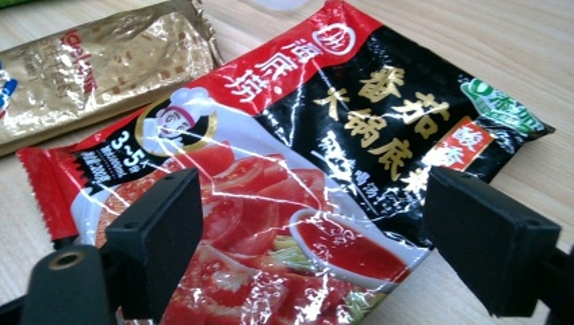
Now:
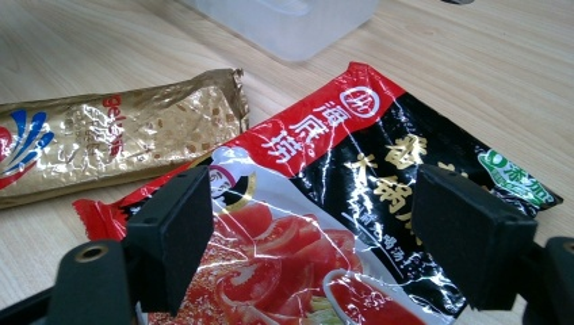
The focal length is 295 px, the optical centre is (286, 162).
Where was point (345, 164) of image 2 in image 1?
[316, 101]
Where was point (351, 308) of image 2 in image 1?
[319, 246]
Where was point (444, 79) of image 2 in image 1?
[432, 20]
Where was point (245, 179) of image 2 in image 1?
[205, 119]
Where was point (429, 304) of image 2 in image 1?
[403, 237]
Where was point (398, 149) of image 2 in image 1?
[373, 82]
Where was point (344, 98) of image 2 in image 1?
[317, 36]
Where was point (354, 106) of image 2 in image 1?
[327, 44]
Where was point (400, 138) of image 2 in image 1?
[375, 71]
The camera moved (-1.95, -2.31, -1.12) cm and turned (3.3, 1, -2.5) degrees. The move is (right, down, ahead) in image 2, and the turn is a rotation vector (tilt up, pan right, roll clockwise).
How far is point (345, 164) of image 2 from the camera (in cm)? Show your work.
In image 1: (316, 101)
Lens distortion: small
Without the rotation = (316, 101) rotated by (-3.3, -1, 2.5) degrees = (313, 120)
Parallax in y = 120 - 164 = -44 px
Pixels from centre = 120 - 162 = -42 px
Depth = (focal length * move down - pixels from centre * move ahead) / parallax = (295 * (-2.31) - (-42) * (-1.12)) / (-44) = (-681.45 - 47.04) / (-44) = -728.49 / (-44) = 16.6 cm
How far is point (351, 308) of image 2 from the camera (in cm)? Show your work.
In image 1: (319, 246)
Lens distortion: small
Without the rotation = (319, 246) rotated by (-3.3, -1, 2.5) degrees = (310, 266)
Parallax in y = 266 - 308 = -42 px
Pixels from centre = 266 - 162 = 104 px
Depth = (focal length * move down - pixels from centre * move ahead) / parallax = (295 * (-2.31) - 104 * (-1.12)) / (-42) = (-681.45 - (-116.48)) / (-42) = -564.97 / (-42) = 13.5 cm
